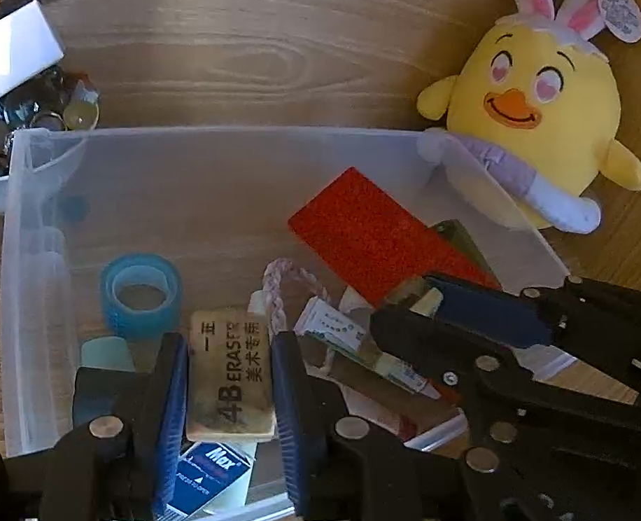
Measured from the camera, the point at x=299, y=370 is 10.1cm away.
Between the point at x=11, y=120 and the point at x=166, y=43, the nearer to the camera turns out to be the point at x=11, y=120.
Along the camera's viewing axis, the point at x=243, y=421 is 10.7cm out.
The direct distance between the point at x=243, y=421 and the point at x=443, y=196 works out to 21.9cm.
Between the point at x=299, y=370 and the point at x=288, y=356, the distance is 0.7cm.
